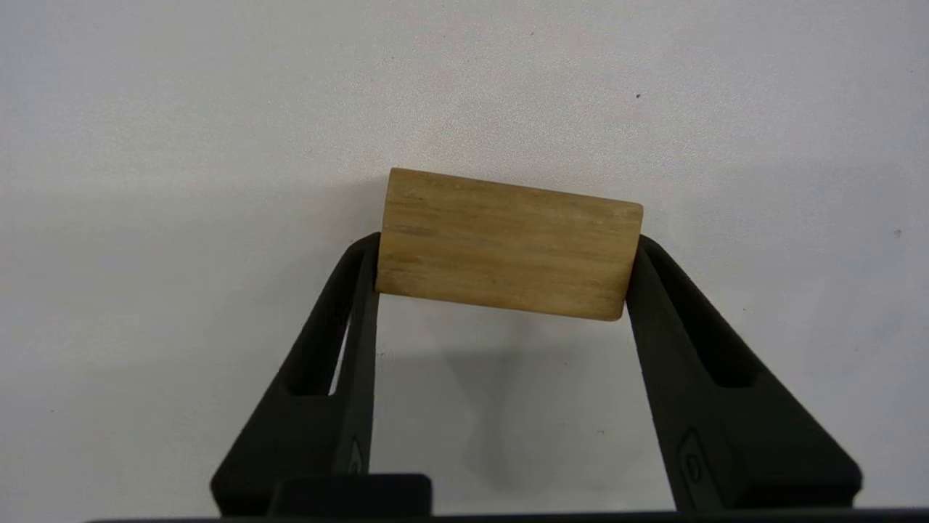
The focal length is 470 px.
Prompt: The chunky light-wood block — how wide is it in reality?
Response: 30 mm

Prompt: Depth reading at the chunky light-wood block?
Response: 113 mm

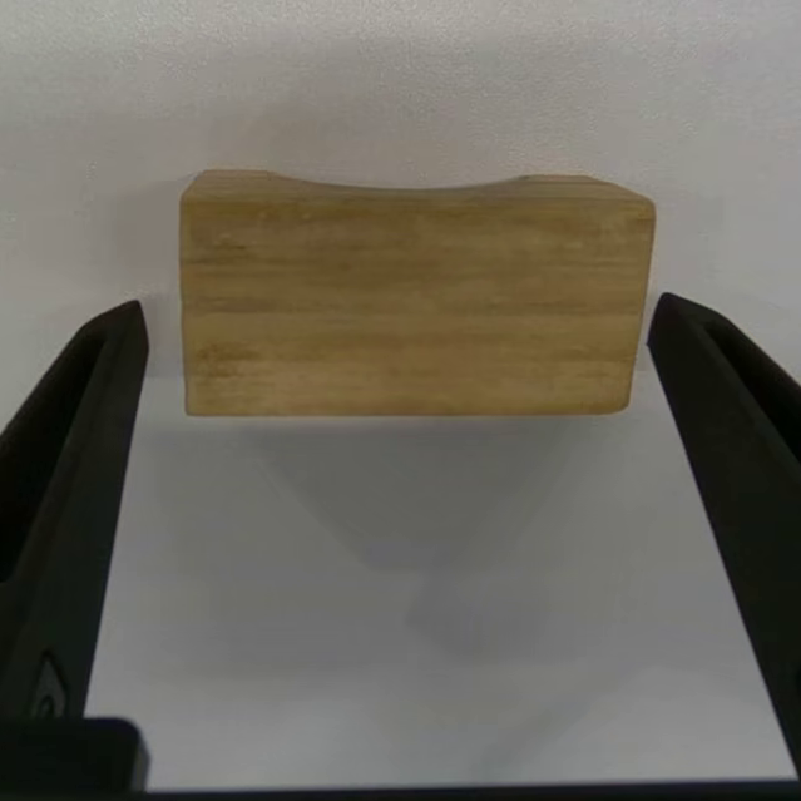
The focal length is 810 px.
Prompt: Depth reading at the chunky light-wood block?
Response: 101 mm

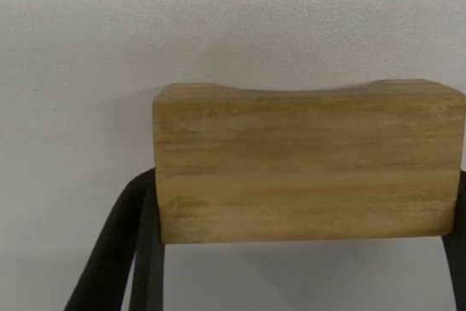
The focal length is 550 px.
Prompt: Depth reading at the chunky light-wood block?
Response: 111 mm

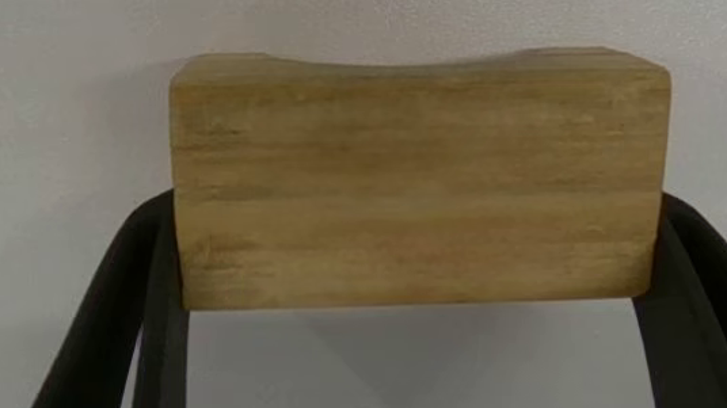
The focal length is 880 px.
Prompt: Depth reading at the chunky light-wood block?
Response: 111 mm

